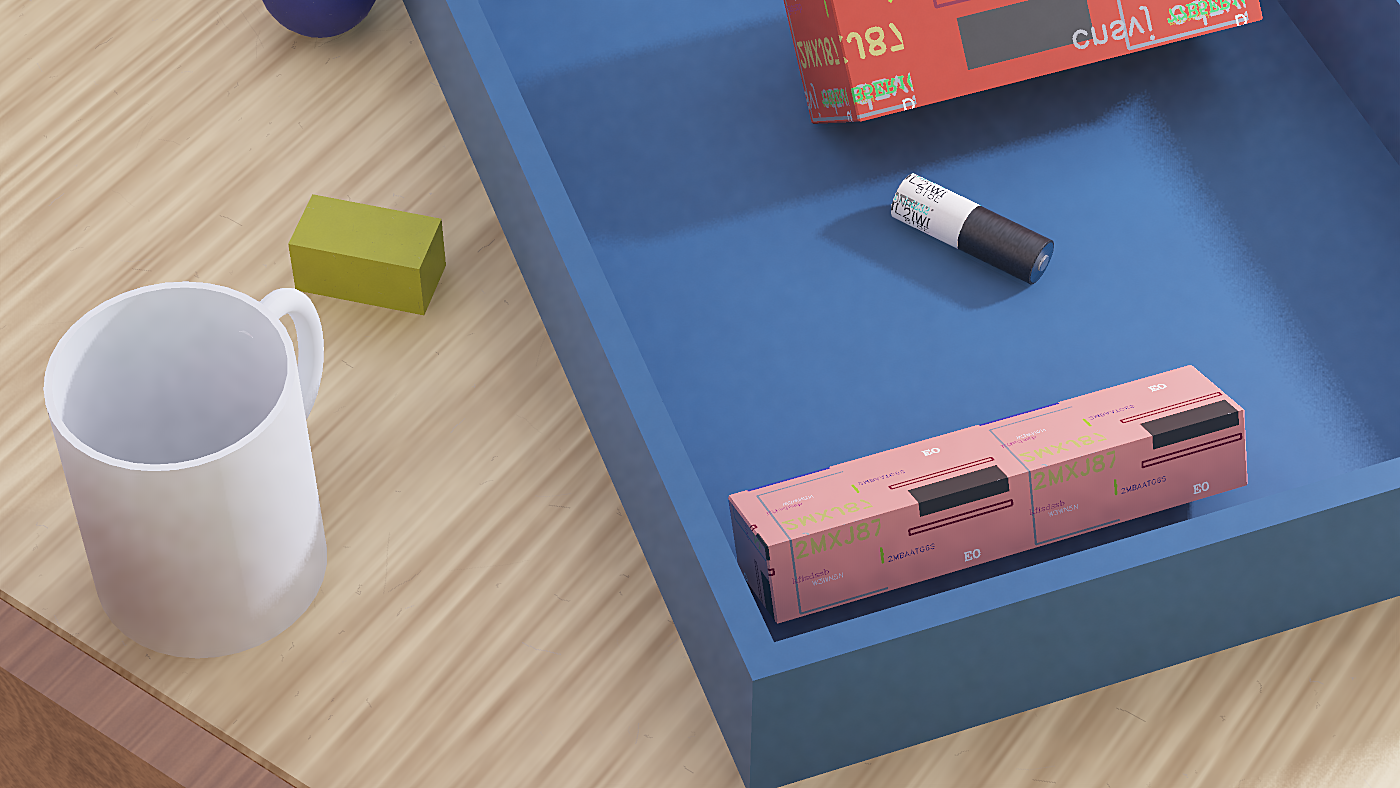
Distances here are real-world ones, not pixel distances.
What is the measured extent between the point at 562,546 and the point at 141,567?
17.0 centimetres

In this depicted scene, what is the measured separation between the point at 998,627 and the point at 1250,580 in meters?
0.106

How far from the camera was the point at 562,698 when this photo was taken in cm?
105.9

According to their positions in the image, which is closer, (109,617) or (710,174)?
(109,617)

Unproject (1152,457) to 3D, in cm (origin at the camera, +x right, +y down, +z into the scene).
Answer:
(17.6, 2.5, 108.1)

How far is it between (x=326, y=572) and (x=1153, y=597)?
32.2cm

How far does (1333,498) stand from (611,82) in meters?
0.412

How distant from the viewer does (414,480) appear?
3.701ft

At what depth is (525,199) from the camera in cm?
114.8

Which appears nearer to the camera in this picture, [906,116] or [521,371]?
[521,371]

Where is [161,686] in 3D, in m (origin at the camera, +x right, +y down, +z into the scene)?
(-0.205, 0.112, 1.063)

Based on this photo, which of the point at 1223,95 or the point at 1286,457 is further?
the point at 1223,95

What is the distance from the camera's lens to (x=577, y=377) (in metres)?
1.141

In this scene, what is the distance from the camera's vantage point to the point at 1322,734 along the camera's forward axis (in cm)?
105.0

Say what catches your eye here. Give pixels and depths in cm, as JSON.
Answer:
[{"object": "mug", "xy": [212, 516], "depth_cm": 100.9}, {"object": "block", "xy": [367, 254], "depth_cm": 117.0}]

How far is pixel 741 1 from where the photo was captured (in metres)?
1.312

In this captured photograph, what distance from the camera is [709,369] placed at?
116.3 centimetres

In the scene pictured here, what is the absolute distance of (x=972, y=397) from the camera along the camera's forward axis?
115.4 centimetres
